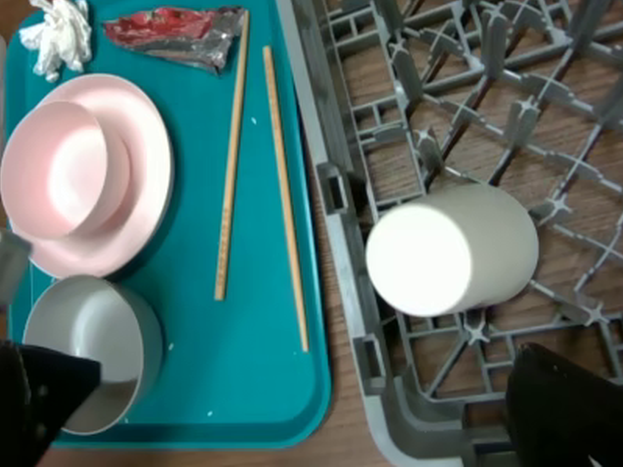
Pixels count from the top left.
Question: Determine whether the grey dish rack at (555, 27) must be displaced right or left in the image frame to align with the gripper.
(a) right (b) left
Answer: b

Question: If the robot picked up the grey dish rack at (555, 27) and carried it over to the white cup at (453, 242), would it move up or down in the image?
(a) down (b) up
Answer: a

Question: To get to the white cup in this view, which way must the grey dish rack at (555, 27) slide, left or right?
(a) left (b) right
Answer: a

